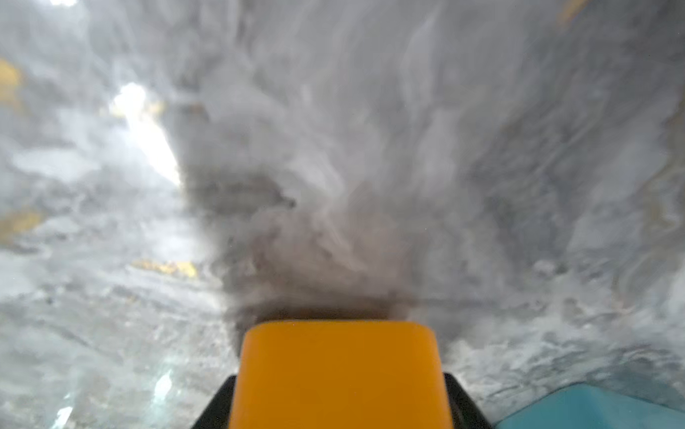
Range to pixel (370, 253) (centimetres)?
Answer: ~7.7 centimetres
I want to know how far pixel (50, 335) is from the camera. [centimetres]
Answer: ~8.0 centimetres
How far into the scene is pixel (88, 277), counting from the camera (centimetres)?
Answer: ~7.0 centimetres
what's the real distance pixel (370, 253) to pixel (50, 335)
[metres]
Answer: ~0.078 metres
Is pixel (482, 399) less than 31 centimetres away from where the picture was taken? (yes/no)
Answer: yes
